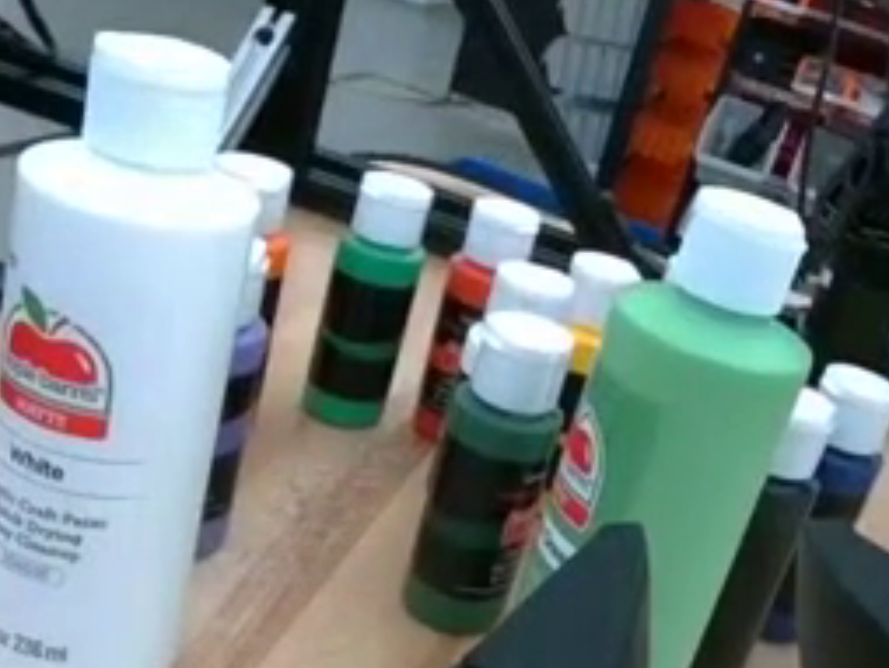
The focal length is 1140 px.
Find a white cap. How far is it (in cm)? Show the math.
Pixel: (155, 117)
Opposite edges: (85, 95), (224, 109)
Span in the image = √((224 - 85)² + (109 - 95)²) = 140 px
Real span ≈ 2.7 cm
Depth = focal length × real span / span in the image = 1140 × 2.7 / 140 = 22.0 cm
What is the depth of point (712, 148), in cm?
224.4
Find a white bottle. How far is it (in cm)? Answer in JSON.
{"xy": [131, 222], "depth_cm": 22.4}
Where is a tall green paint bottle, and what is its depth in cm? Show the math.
Pixel: (698, 368)
Opposite edges: (573, 426), (755, 499)
Span in the image = √((755 - 573)² + (499 - 426)²) = 196 px
Real span ≈ 4.6 cm
Depth = focal length × real span / span in the image = 1140 × 4.6 / 196 = 26.8 cm
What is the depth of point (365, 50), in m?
4.67
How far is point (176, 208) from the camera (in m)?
0.23
